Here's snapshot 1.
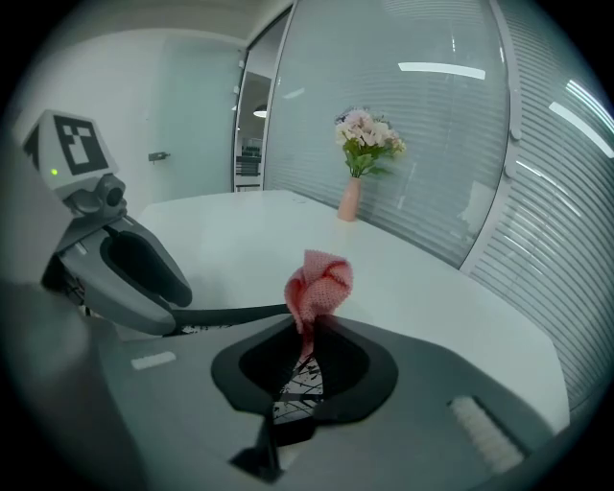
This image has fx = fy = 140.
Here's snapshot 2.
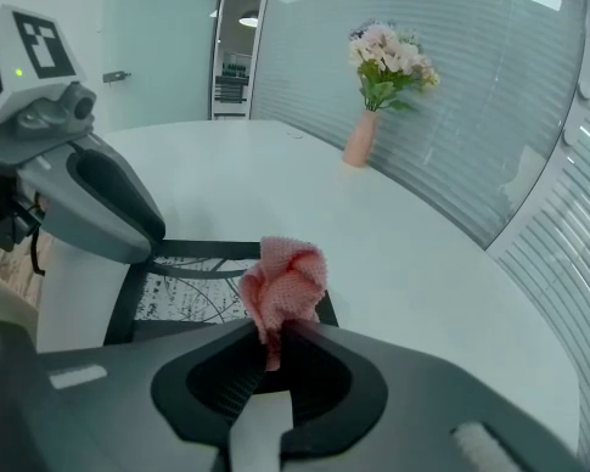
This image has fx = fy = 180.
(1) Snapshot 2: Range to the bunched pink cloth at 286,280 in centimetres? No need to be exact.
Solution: 10 centimetres.
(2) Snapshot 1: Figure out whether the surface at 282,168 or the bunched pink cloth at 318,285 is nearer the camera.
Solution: The closer one is the bunched pink cloth at 318,285.
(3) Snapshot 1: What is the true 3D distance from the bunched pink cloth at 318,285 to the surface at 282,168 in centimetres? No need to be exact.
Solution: Just about 79 centimetres.
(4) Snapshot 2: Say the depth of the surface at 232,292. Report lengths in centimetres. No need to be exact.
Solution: The camera is 13 centimetres from the surface at 232,292.
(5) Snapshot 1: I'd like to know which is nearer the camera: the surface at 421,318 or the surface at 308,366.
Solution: Should be the surface at 308,366.
